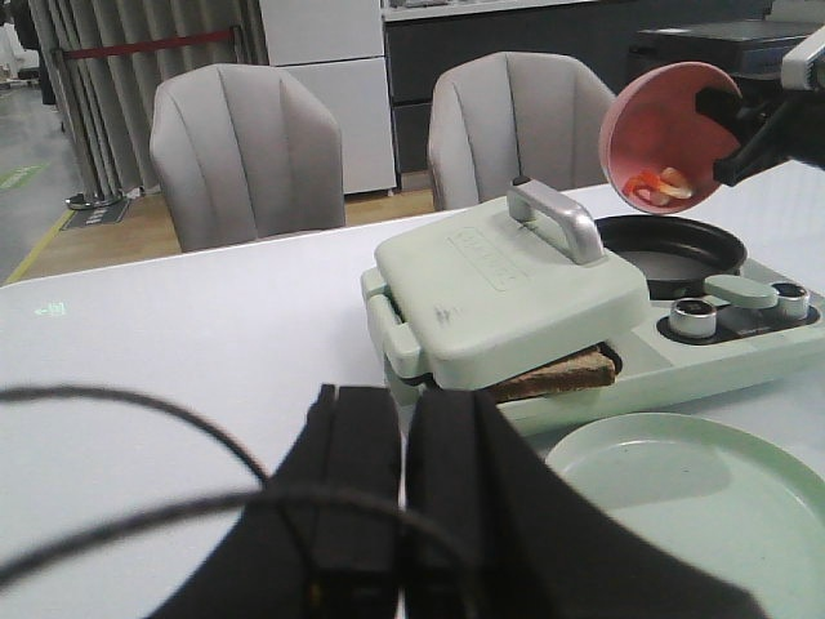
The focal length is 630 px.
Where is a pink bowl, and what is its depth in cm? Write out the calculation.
Location: (654, 132)
Edges: (667, 212), (671, 65)
Apparent size = sqrt((671 - 667)^2 + (212 - 65)^2) = 147 px
Physical size: about 12.9 cm
Depth = focal length * physical size / apparent size = 630 * 12.9 / 147 = 55.3 cm
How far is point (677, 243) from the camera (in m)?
0.66
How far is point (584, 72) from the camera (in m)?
1.44
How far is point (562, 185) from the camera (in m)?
1.49
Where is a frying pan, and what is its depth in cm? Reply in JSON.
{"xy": [677, 250], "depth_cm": 65.3}
